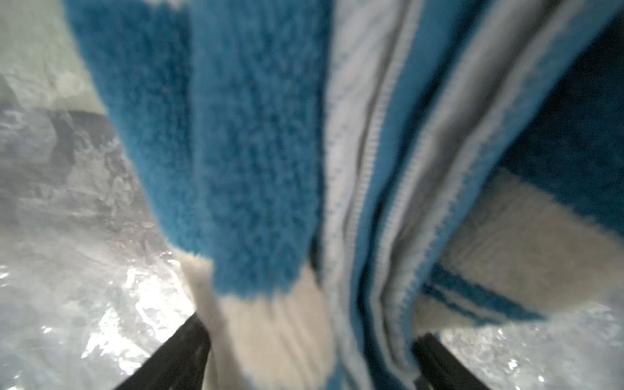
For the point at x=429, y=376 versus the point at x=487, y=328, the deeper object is the point at x=487, y=328.
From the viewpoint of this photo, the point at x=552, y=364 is 11.6 cm away.
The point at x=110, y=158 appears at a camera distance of 11.3 cm.
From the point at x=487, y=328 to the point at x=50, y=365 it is 24.2 cm.
